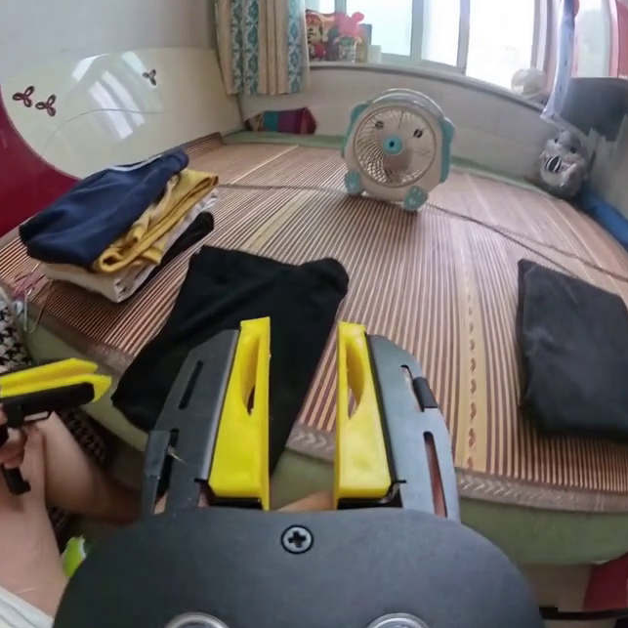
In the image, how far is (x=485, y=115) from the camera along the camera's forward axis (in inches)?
47.92

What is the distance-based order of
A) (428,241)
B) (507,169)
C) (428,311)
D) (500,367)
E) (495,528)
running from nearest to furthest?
(495,528)
(500,367)
(428,311)
(428,241)
(507,169)

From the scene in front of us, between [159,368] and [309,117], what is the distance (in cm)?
184.5

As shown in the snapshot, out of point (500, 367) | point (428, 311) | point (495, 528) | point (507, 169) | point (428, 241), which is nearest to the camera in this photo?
point (495, 528)

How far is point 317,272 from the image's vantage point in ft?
1.600

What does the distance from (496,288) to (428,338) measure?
0.232 metres

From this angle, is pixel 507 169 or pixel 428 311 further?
pixel 507 169

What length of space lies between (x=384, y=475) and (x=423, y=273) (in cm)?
51.2

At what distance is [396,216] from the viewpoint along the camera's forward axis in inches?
27.79

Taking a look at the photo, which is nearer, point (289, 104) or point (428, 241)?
point (428, 241)

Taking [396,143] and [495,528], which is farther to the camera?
[396,143]

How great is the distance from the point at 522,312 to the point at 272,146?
1446mm

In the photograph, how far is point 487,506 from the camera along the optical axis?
0.230 meters

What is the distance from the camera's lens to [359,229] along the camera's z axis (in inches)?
25.21

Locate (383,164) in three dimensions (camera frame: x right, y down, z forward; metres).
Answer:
(0.197, -0.425, 0.705)

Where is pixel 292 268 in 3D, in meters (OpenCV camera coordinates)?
(-0.039, -0.085, 0.500)

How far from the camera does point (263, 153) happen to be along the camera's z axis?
1.239m

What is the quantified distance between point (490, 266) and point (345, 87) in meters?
1.561

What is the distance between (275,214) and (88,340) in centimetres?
52.6

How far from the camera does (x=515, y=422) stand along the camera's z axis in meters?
0.293

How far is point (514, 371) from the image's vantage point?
350 millimetres

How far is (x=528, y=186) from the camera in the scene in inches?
46.13

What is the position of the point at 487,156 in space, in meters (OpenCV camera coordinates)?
(1.085, -0.995, 1.363)
